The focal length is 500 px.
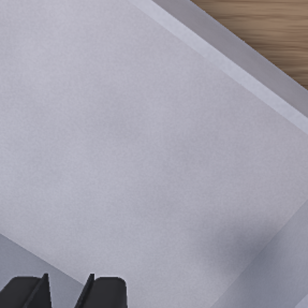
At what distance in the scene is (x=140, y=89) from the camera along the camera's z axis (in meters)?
0.169

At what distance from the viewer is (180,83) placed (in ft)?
0.543

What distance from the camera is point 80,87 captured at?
0.172 m

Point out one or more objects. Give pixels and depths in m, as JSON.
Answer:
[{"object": "tray", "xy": [46, 132], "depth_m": 0.180}]

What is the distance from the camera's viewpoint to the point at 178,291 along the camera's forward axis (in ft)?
0.635

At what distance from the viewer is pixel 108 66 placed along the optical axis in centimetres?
16.8
